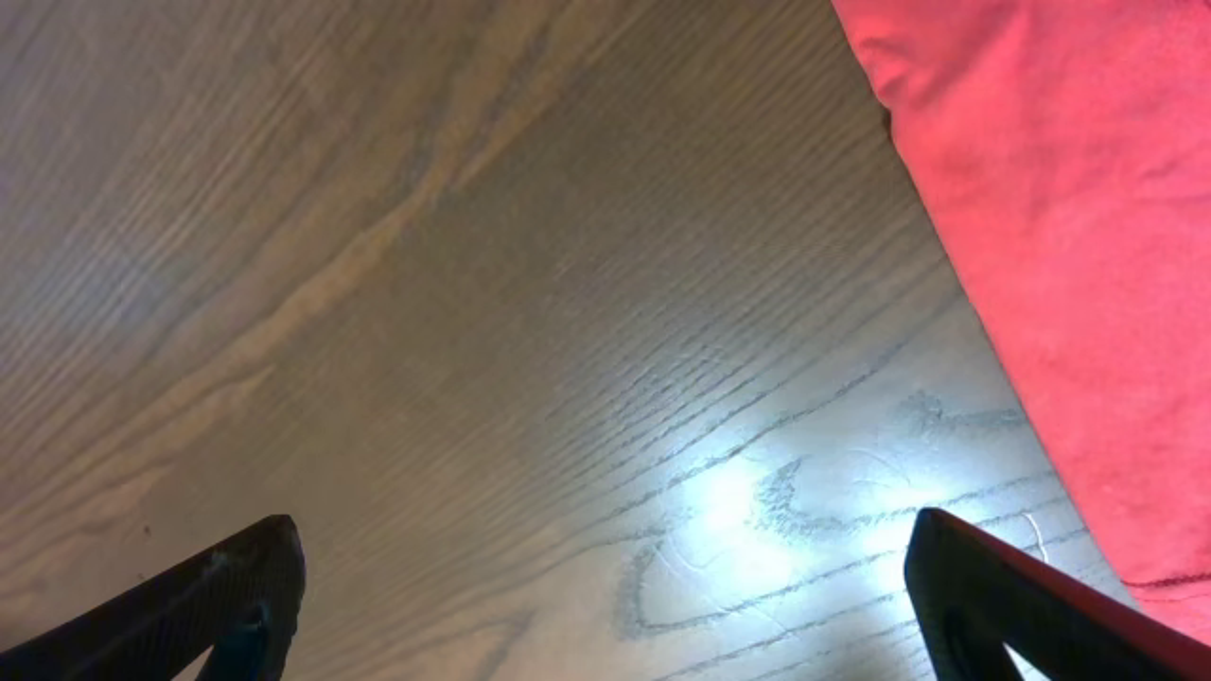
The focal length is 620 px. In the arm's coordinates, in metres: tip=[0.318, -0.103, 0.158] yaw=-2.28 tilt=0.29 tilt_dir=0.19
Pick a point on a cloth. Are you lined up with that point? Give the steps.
Cloth: pixel (1045, 95)
Where the gripper would land: (697, 325)
Error right in the image: about 0.111 m
Error up in the image: about 0.087 m
Image right, in the arm's axes = (cos(yaw), sin(yaw)) = (cos(-2.28), sin(-2.28)) = (-0.651, -0.759)
Image up, in the arm's axes = (-sin(yaw), cos(yaw)) = (0.759, -0.651)
Move = error right * image right + error up * image up = 0.111 * (-0.651, -0.759) + 0.087 * (0.759, -0.651) = (-0.006, -0.141) m
Target = tip + move = (0.318, -0.103) + (-0.006, -0.141) = (0.312, -0.244) m
Length of the move = sqrt((-0.006)^2 + (-0.141)^2) = 0.141 m
Lined up (within 0.02 m)? 0.141 >= 0.02, so no
